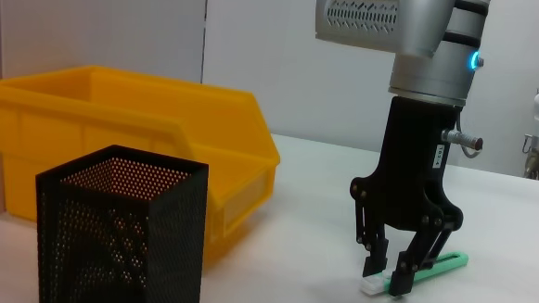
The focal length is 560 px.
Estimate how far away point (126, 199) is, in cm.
29.8
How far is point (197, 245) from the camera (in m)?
0.363
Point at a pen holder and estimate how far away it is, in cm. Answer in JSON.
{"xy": [122, 209], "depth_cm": 30.0}
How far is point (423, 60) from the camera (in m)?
0.366
